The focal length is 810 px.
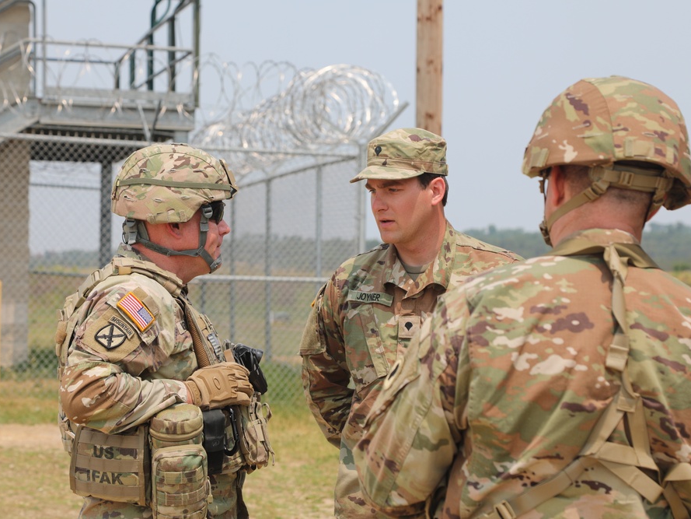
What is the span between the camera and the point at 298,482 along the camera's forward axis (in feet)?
21.7

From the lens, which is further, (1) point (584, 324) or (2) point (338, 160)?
(2) point (338, 160)

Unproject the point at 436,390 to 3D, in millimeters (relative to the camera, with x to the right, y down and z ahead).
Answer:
(188, 270, 1688)

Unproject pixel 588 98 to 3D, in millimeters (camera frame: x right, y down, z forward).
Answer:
(529, -351, 1782)

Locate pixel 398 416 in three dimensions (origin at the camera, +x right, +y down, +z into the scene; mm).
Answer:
(113, 336, 1743)

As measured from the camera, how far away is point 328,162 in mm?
8444

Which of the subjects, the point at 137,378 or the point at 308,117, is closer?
the point at 137,378

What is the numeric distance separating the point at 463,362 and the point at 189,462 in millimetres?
1281

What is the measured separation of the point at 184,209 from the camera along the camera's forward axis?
2930 millimetres

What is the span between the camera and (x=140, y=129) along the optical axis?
10356mm

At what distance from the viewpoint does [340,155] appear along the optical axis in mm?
7785

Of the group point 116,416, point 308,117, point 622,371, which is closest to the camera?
point 622,371

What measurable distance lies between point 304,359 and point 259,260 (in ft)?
24.7

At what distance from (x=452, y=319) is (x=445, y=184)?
168cm

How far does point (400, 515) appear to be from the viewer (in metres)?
1.85

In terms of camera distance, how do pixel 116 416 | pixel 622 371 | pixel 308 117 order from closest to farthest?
pixel 622 371, pixel 116 416, pixel 308 117

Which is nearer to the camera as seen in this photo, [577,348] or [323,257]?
[577,348]

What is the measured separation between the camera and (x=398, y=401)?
176 centimetres

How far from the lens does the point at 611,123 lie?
1.72m

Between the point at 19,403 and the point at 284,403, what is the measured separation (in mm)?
2894

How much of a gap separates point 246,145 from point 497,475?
775 cm

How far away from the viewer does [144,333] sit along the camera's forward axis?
8.62 feet

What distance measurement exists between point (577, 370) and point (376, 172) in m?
1.70
